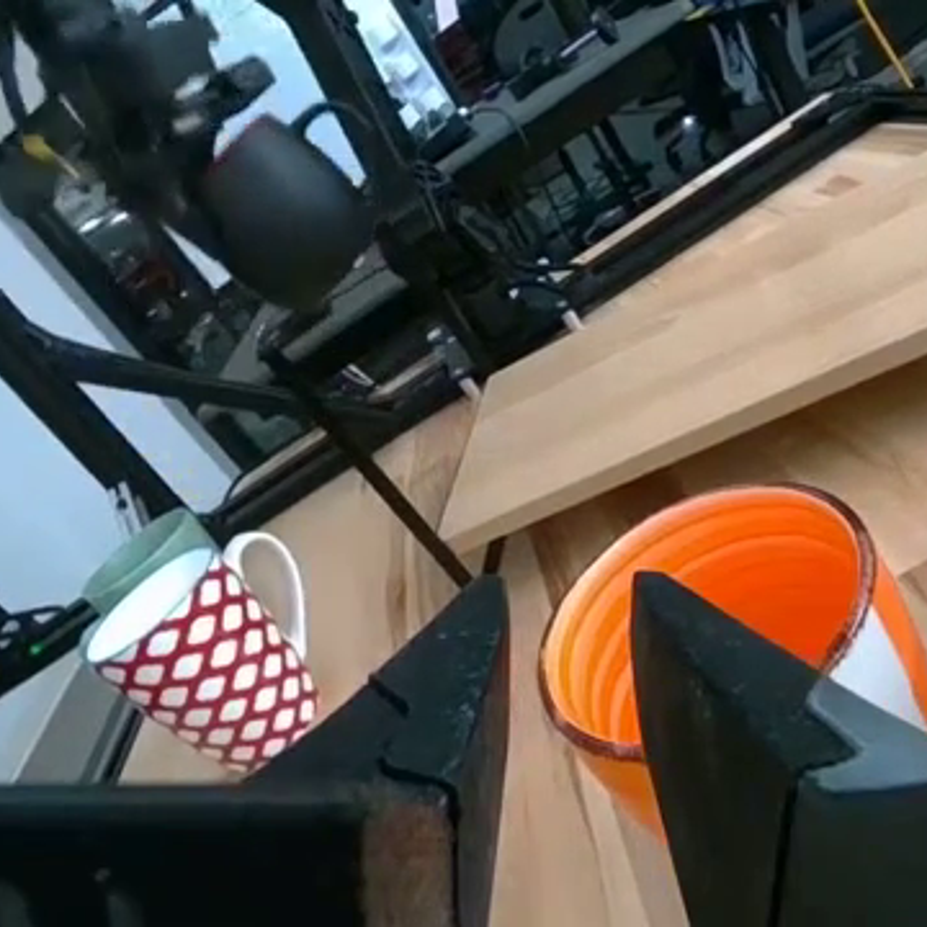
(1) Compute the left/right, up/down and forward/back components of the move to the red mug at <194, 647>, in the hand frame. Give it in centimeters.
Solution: About 16.0 cm to the left, 17.4 cm down and 26.0 cm forward.
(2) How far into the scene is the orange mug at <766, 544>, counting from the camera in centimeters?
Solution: I'd estimate 23.0 cm.
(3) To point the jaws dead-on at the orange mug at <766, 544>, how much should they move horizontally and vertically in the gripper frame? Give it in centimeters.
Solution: The alignment correction needed for the orange mug at <766, 544> in the end effector's frame is 6.4 cm to the right and 4.6 cm down.
